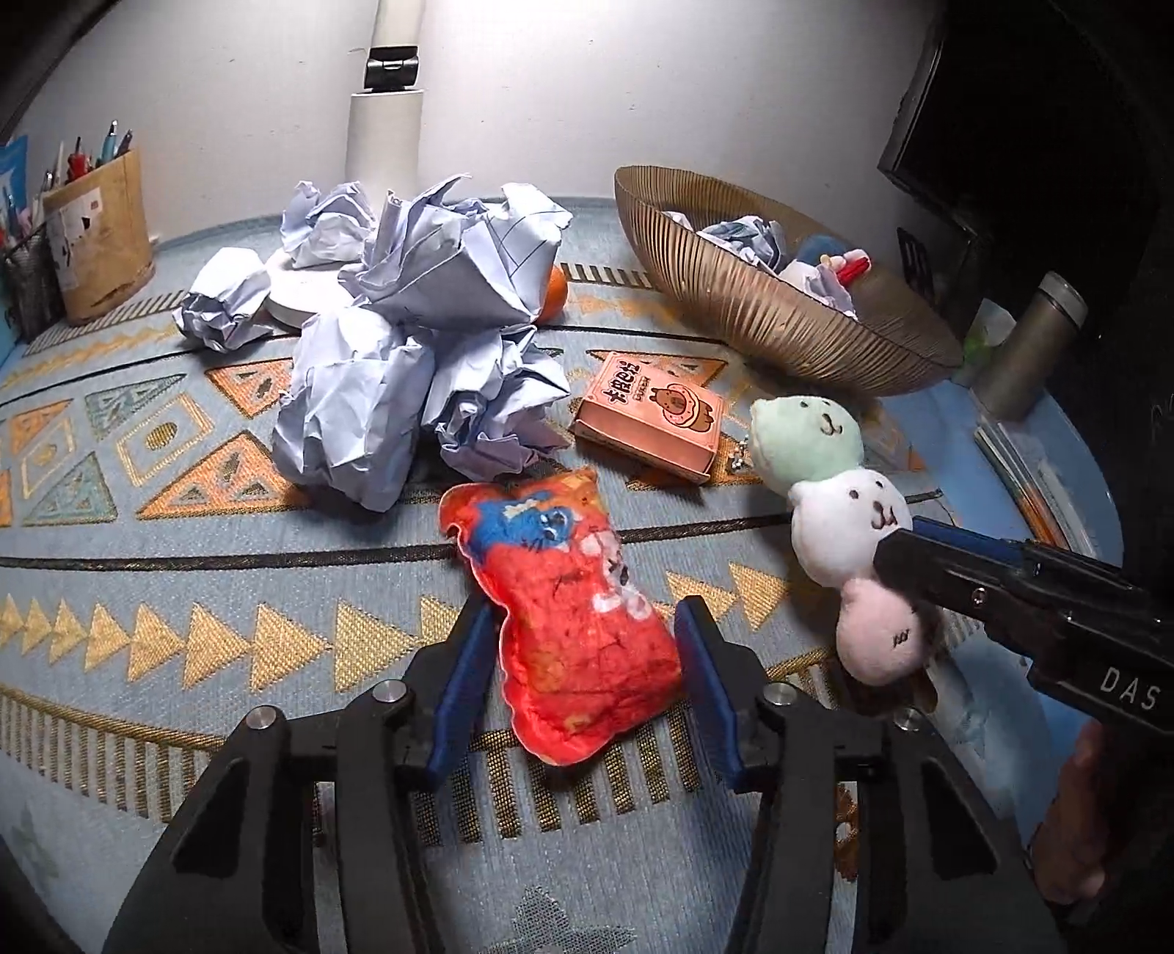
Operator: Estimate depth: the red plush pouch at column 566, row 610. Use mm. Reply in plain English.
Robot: From the lens, the red plush pouch at column 566, row 610 is about 111 millimetres away.
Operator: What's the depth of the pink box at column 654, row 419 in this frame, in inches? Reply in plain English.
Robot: The range from the camera to the pink box at column 654, row 419 is 6.6 inches.
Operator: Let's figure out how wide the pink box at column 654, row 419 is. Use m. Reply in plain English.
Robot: The real-world width of the pink box at column 654, row 419 is close to 0.054 metres.
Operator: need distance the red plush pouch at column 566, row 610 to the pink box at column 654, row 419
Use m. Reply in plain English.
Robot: The estimated distance from the pink box at column 654, row 419 to the red plush pouch at column 566, row 610 is 0.087 metres.
